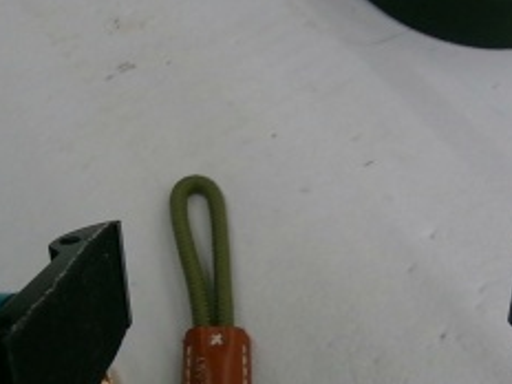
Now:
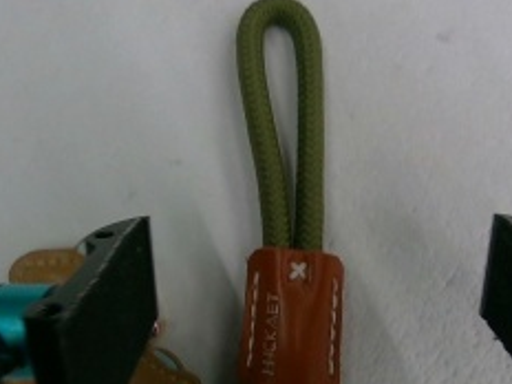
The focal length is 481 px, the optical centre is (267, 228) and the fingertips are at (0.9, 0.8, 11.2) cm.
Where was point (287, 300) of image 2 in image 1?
[210, 360]
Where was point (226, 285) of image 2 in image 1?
[169, 365]
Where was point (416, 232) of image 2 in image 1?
[301, 313]
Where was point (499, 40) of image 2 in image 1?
[341, 189]
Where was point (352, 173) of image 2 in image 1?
[253, 279]
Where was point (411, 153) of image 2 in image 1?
[292, 262]
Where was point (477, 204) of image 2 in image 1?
[340, 290]
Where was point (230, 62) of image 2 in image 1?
[165, 217]
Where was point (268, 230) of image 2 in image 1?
[195, 317]
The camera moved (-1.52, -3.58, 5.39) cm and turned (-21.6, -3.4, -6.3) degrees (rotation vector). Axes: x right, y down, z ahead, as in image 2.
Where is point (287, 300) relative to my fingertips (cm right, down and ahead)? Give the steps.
Same point in image 1: (210, 360)
Lens distortion: small
Without the rotation = (210, 360) rotated by (21.6, 3.4, 6.3) degrees = (236, 170)
Shift in y = 170 - 300 = -130 px
Pixels from centre = 170 - 228 = -58 px
Depth = (focal length * move down - pixels from centre * move ahead) / shift = (481 * (-3.58) - (-58) * 5.39) / (-130) = (-1721.98 - (-312.62)) / (-130) = -1409.36 / (-130) = 10.8 cm
Right of the camera = (x - centre x) * depth / focal length = (287 - 267) * 10.8 / 481 = 0.4 cm
Down from the camera = (y - centre y) * depth / focal length = (300 - 228) * 10.8 / 481 = 1.6 cm
From the fingertips = (right, down, depth) - fingertips = (0.4, 1.6, 10.8) - (0.9, 0.8, 11.2) = (-0.5, 0.8, -0.4) cm
Is that point where the fingertips would close? yes
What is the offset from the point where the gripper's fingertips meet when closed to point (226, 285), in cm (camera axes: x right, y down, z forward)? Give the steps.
Same point in image 1: (169, 365)
Lens distortion: small
Without the rotation = (169, 365) rotated by (21.6, 3.4, 6.3) degrees = (197, 170)
Shift in y = 170 - 285 = -115 px
Pixels from centre = 170 - 228 = -58 px
Depth = (focal length * move down - pixels from centre * move ahead) / shift = (481 * (-3.58) - (-58) * 5.39) / (-115) = (-1721.98 - (-312.62)) / (-115) = -1409.36 / (-115) = 12.3 cm
Right of the camera = (x - centre x) * depth / focal length = (226 - 267) * 12.3 / 481 = -1.0 cm
Down from the camera = (y - centre y) * depth / focal length = (285 - 228) * 12.3 / 481 = 1.5 cm
From the fingertips = (right, down, depth) - fingertips = (-1.0, 1.5, 12.3) - (0.9, 0.8, 11.2) = (-1.9, 0.7, 1.1) cm
Is that point where the fingertips would close? maybe
